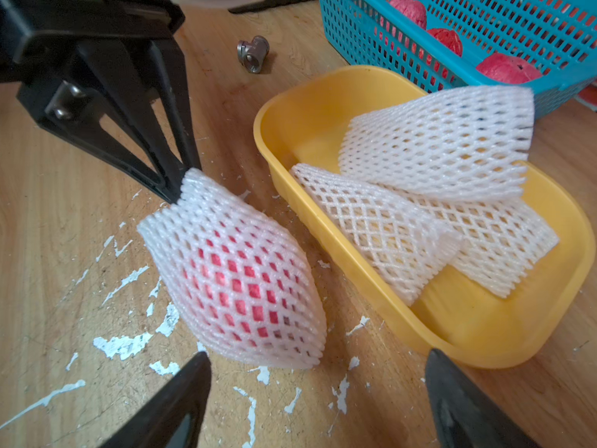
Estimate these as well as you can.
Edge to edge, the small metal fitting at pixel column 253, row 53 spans 3.9 cm.
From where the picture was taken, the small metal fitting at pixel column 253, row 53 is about 34.5 cm away.
